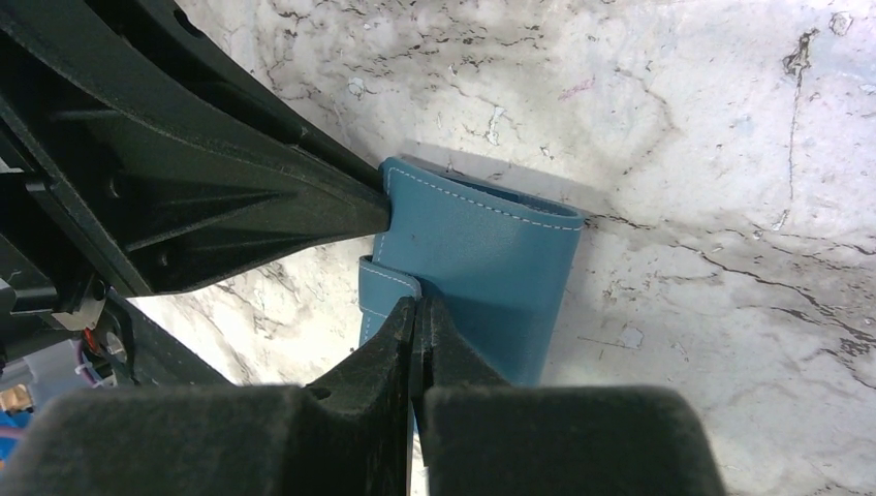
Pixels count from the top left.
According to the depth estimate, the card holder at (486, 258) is 139 mm from the camera.
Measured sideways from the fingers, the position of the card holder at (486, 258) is 21 mm right.
